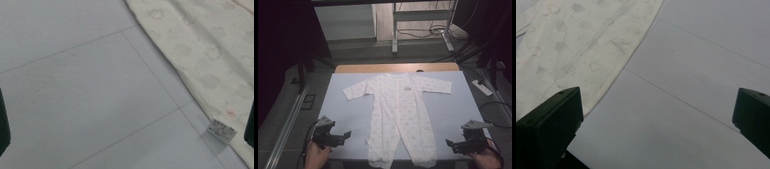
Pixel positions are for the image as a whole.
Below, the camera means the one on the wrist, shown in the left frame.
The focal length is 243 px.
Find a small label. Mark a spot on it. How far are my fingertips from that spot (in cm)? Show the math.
Where the fingertips would meet: pixel (121, 105), depth ~ 10.8 cm
Small label: pixel (221, 131), depth ~ 18.3 cm
Ahead = object depth - fingertip depth = 18.3 - 10.8 = 7.5 cm
Right of the fingertips ~ 7.9 cm
Down from the fingertips ~ 1.7 cm
Distance = sqrt(ahead**2 + right**2 + down**2) = sqrt(7.5**2 + 7.9**2 + 1.7**2) = 11.0 cm
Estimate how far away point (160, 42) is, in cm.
22.6
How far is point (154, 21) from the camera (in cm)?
23.6
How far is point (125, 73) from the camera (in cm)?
20.8
